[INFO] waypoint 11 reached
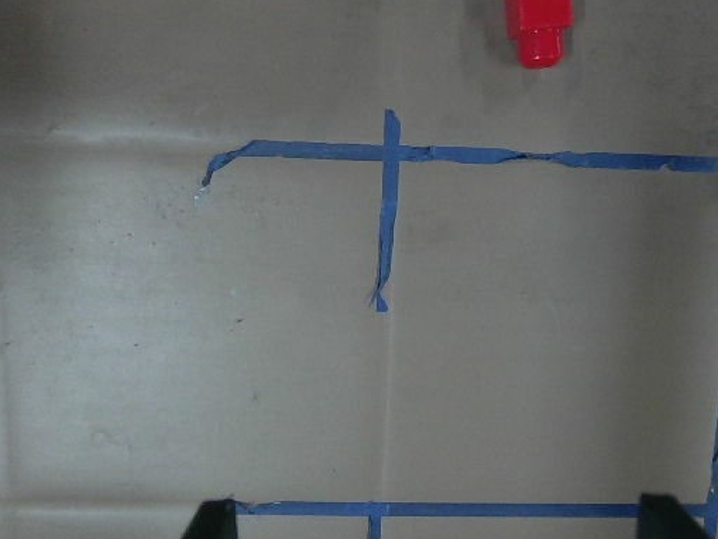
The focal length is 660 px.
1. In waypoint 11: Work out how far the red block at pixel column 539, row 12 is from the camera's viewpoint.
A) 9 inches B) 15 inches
B
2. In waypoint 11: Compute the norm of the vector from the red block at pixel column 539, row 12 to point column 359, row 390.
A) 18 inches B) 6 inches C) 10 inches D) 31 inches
C
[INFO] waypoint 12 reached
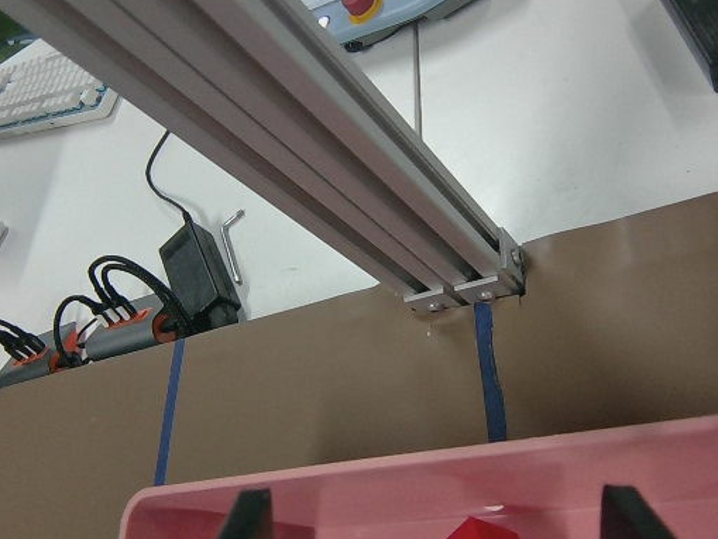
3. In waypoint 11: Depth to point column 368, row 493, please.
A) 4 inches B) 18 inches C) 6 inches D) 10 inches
B
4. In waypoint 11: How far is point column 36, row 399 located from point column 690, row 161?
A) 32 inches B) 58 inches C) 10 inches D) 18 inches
D
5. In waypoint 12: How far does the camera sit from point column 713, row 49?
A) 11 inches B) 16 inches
B
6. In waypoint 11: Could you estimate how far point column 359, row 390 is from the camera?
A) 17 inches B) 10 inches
A
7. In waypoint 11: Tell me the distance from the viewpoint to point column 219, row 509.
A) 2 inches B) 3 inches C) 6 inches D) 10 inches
C
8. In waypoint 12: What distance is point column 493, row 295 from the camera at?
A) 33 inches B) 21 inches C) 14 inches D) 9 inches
C
